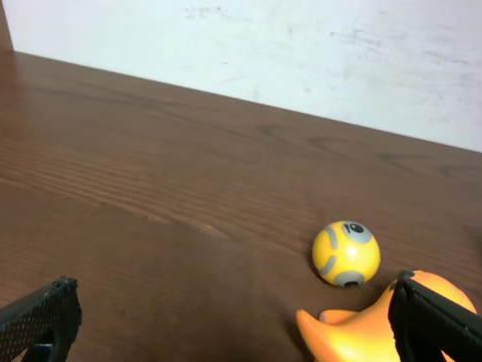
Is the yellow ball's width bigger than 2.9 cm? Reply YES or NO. YES
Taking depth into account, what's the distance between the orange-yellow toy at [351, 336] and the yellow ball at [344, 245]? About 8.5 cm
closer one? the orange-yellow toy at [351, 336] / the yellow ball The orange-yellow toy
